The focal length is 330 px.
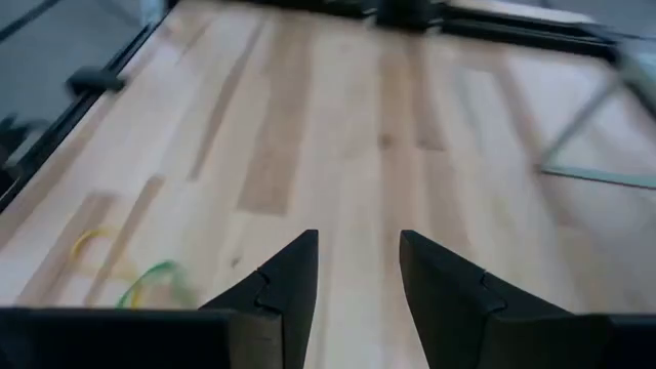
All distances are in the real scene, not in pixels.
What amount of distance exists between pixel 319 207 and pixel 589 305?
25.1 cm

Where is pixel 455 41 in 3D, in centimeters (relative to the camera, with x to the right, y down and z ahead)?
(21.2, -24.2, 55.3)

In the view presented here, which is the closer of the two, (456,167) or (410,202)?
(410,202)

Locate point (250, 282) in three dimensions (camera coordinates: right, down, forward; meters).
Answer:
(-0.016, 0.020, 0.070)

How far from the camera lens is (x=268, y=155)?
1.145 feet

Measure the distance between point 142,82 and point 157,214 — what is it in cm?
19.9

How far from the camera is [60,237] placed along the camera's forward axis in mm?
268

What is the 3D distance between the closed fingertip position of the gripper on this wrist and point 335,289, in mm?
171

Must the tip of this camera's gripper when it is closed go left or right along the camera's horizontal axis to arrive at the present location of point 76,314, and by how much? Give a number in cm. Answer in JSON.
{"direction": "left", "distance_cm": 3.8}

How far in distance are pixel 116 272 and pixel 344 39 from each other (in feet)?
1.430

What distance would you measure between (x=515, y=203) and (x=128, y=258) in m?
0.367

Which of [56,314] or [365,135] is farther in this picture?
[365,135]

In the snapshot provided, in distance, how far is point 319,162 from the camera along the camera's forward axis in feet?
1.153

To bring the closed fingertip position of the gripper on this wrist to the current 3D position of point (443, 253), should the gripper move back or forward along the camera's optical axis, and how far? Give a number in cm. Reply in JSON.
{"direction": "back", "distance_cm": 2.4}

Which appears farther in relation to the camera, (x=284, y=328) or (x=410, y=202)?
(x=410, y=202)

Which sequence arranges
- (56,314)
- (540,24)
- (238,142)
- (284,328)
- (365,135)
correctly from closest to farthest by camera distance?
(56,314) → (284,328) → (238,142) → (365,135) → (540,24)

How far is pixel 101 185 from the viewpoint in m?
0.303

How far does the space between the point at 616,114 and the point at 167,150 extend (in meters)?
0.595

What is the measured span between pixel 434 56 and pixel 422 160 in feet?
0.753

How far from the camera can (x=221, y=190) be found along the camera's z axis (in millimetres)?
315

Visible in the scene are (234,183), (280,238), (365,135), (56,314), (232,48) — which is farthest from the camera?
(232,48)

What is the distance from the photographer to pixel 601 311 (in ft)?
0.926

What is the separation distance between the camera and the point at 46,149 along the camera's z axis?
319 mm

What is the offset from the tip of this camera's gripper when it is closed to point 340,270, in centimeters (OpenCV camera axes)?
(0.0, 5.2, 17.0)

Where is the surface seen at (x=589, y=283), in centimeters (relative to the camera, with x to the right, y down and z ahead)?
(23.6, 8.8, 29.8)

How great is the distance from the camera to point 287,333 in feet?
0.212

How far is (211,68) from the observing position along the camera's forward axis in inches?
17.01
